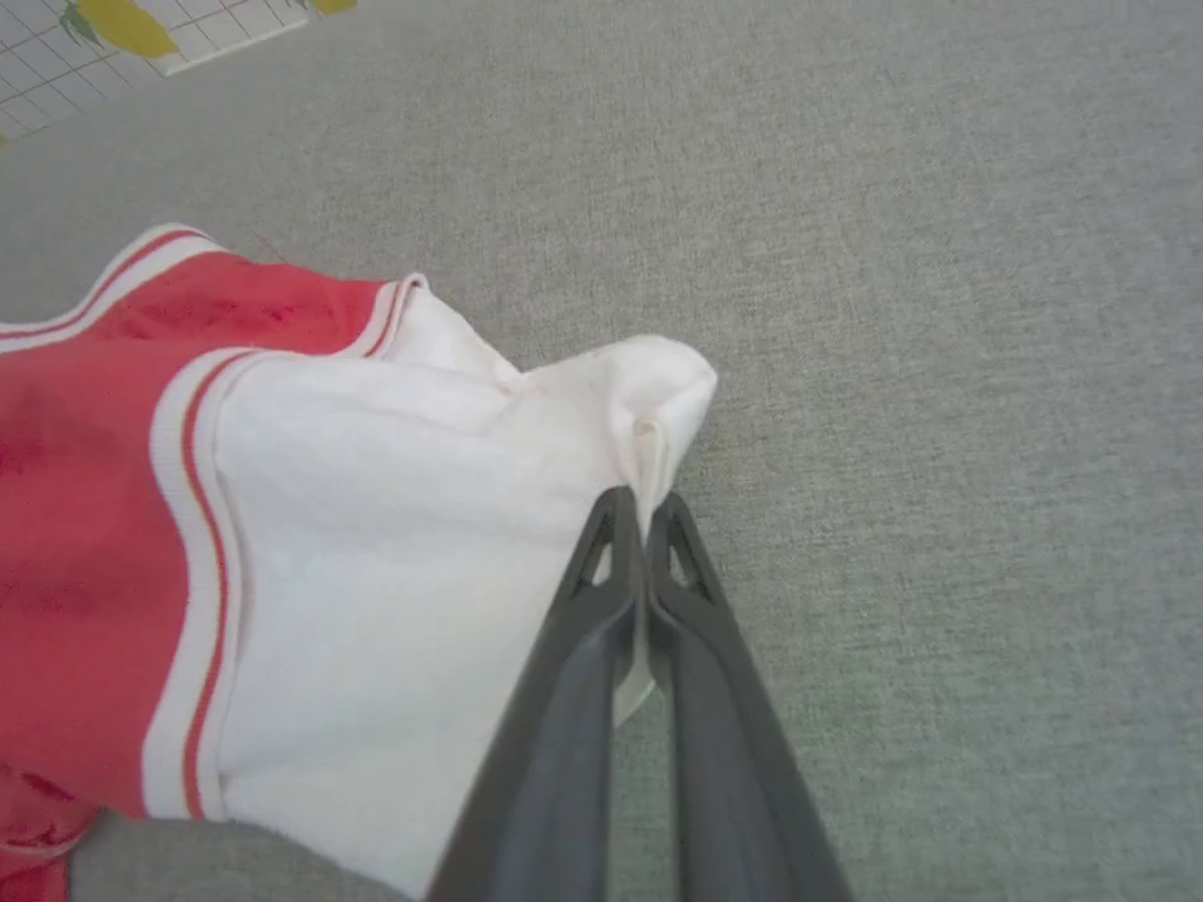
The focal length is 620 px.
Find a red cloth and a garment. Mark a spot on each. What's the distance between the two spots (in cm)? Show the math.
Red cloth: at (23, 611), depth ≈ 13.7 cm
Garment: at (207, 499), depth ≈ 12.7 cm
Difference in the image plane ≈ 5.8 cm
Depth difference = 13.7 - 12.7 = 1.0 cm
Distance = sqrt(difference in the image plane^2 + depth difference^2) = sqrt(5.8^2 + 1.0^2) = 5.9 cm
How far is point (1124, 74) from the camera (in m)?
0.155
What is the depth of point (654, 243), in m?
0.164
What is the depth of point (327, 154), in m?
0.218
